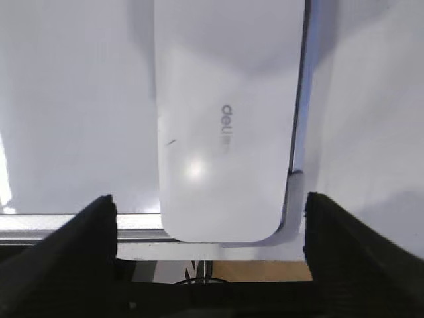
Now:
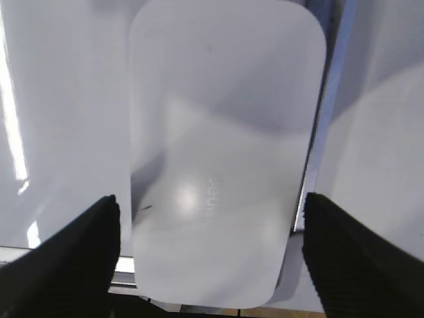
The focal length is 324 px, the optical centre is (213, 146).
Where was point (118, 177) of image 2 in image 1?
[137, 138]
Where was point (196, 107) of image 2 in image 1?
[207, 46]
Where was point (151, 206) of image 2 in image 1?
[175, 140]
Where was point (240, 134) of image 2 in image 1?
[245, 66]
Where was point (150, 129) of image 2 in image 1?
[170, 69]
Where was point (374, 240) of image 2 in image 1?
on the gripper
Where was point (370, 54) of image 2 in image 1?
[339, 8]
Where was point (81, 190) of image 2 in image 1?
[104, 155]
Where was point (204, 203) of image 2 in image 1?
[219, 132]
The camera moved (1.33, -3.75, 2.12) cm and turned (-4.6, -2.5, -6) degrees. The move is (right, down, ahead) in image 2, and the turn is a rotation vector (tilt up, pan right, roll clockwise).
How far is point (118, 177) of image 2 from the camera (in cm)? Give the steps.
Same point in image 1: (137, 138)
Lens distortion: small
Corrected for the turn = (137, 138) rotated by (4.6, 2.5, 6) degrees = (154, 105)
Disparity in y = 105 − 177 = -72 px
Pixels from centre = 105 − 146 = -41 px
Depth = (focal length × move down − pixels from centre × move ahead) ÷ disparity = (324 × (-3.75) − (-41) × 2.12) ÷ (-72) = (-1215 − (-86.92)) ÷ (-72) = -1128.08 ÷ (-72) = 15.7 cm
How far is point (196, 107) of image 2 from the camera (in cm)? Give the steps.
Same point in image 1: (207, 46)
Lens distortion: small
Corrected for the turn = (207, 46) rotated by (4.6, 2.5, 6) degrees = (233, 17)
Disparity in y = 17 − 107 = -90 px
Pixels from centre = 17 − 146 = -129 px
Depth = (focal length × move down − pixels from centre × move ahead) ÷ disparity = (324 × (-3.75) − (-129) × 2.12) ÷ (-90) = (-1215 − (-273.48)) ÷ (-90) = -941.52 ÷ (-90) = 10.5 cm
